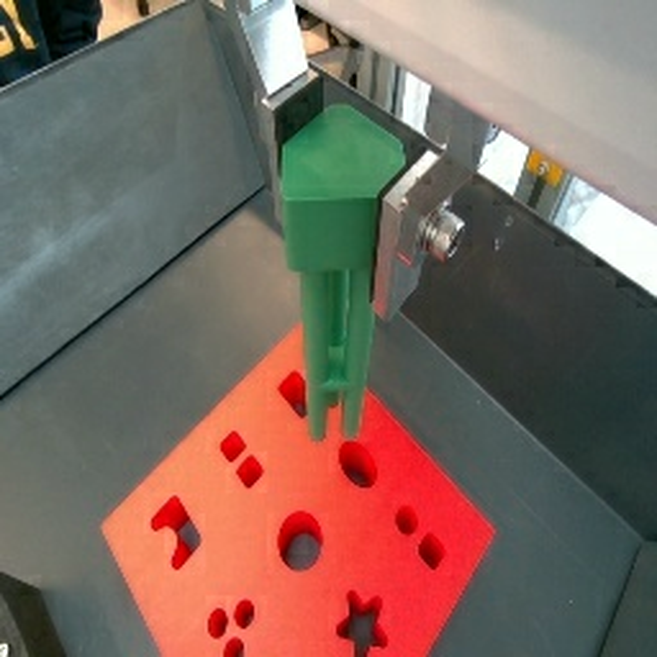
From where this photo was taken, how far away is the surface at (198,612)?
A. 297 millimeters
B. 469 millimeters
A. 297 millimeters
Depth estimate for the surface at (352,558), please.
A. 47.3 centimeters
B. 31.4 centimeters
B. 31.4 centimeters
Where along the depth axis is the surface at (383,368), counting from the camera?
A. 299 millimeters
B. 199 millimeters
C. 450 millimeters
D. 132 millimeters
C. 450 millimeters
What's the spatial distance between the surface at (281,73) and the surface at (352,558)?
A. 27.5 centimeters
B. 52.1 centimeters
A. 27.5 centimeters
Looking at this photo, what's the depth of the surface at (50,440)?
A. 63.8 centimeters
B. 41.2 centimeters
B. 41.2 centimeters
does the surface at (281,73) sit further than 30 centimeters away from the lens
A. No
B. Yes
A. No
